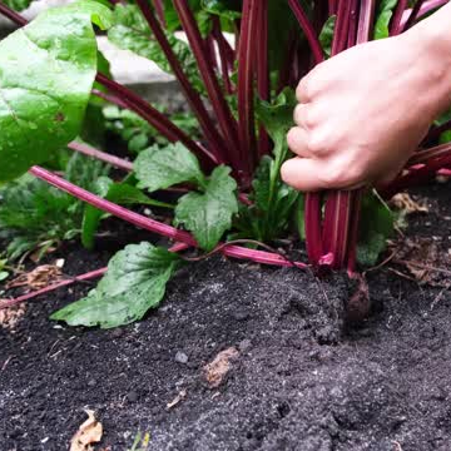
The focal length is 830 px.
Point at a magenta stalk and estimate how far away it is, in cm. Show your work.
Pixel: (150, 222)
Edges: (30, 172), (298, 264)
Span in pixels = √((298 − 30)² + (264 − 172)²) = 283 px
Physical span ≈ 15.6 cm
Distance from the camera = focal length × physical span / span in pixels = 830 × 15.6 / 283 = 45.8 cm
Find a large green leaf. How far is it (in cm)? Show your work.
Pixel: (124, 288)
Edges: (69, 325), (174, 253)
Span in pixels = √((174 − 69)² + (325 − 253)²) = 127 px
Physical span ≈ 6.7 cm
Distance from the camera = focal length × physical span / span in pixels = 830 × 6.7 / 127 = 43.8 cm
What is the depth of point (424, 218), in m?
0.53
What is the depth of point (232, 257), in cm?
45.3
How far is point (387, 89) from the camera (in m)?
0.35
